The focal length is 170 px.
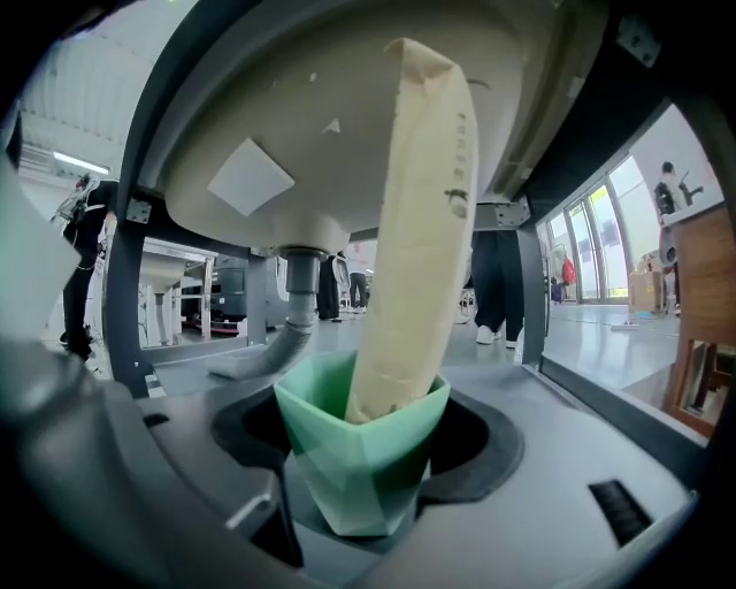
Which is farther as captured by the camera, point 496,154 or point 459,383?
point 459,383

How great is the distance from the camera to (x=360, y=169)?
126 mm

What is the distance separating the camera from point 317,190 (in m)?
0.14

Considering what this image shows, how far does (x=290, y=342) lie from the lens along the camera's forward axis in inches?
7.38

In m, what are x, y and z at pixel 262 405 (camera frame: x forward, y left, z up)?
(0.054, 0.041, -0.044)

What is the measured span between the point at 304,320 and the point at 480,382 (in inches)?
10.31

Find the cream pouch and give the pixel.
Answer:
[413, 231]

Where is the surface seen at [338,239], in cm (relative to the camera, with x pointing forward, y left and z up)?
(21.5, 3.7, 6.6)

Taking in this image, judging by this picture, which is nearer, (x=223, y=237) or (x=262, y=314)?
(x=223, y=237)

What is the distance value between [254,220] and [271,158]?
10.1 centimetres

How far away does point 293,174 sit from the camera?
0.12 m

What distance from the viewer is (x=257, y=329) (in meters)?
0.44

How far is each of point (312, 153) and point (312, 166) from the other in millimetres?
12

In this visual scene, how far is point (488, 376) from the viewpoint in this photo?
23.0 cm

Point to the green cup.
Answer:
(361, 459)

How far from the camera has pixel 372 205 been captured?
178 millimetres

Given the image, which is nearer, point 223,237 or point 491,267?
point 223,237

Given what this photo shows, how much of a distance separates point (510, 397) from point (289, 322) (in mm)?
280

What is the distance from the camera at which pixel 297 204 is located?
15.7cm
